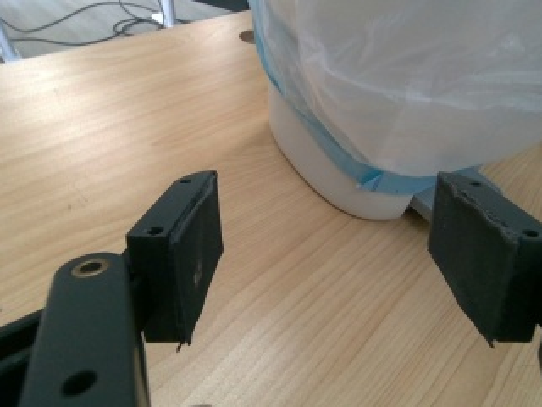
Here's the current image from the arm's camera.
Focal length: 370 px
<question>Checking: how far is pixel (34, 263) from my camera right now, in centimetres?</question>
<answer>Pixel (34, 263) sits 24.2 cm from the camera.</answer>
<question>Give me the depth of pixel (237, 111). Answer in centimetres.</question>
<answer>The camera is separated from pixel (237, 111) by 37.4 cm.</answer>
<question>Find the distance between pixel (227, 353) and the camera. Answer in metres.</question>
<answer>Pixel (227, 353) lies at roughly 0.206 m from the camera.</answer>
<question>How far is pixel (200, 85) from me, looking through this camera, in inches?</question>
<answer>Pixel (200, 85) appears at a camera distance of 15.9 in.</answer>
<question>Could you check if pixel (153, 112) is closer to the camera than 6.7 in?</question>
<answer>no</answer>
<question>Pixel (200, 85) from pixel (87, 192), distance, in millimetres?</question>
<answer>The direct distance between pixel (200, 85) and pixel (87, 192) works out to 178 mm.</answer>
